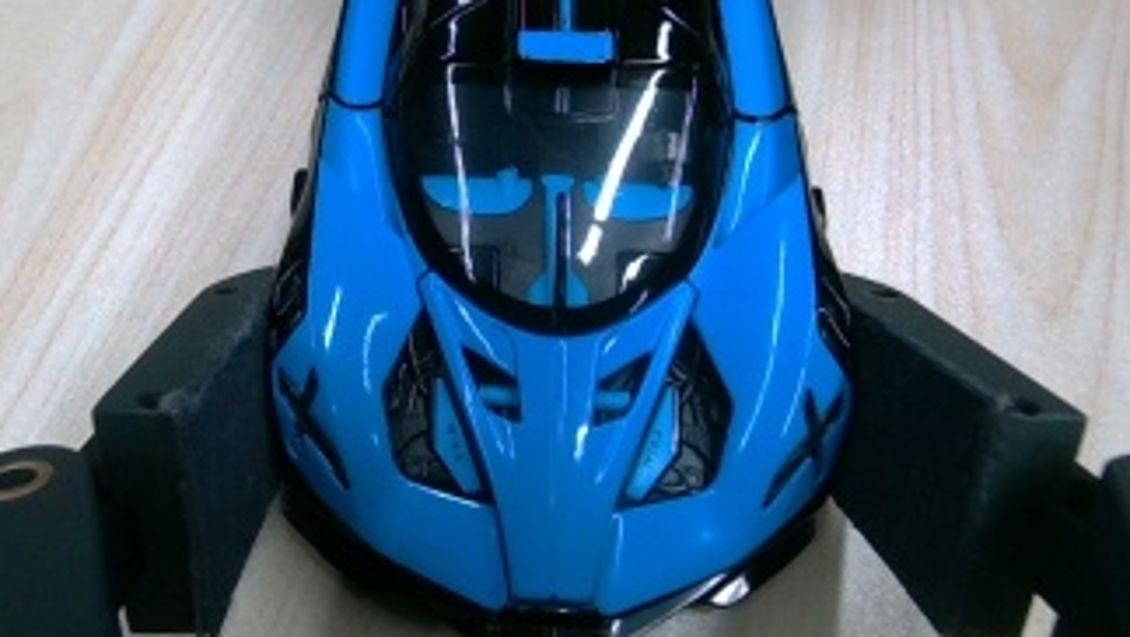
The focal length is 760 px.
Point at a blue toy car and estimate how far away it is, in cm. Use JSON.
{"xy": [561, 386], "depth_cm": 7.5}
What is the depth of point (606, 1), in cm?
8.7
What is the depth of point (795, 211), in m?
0.082
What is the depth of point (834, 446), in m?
0.077
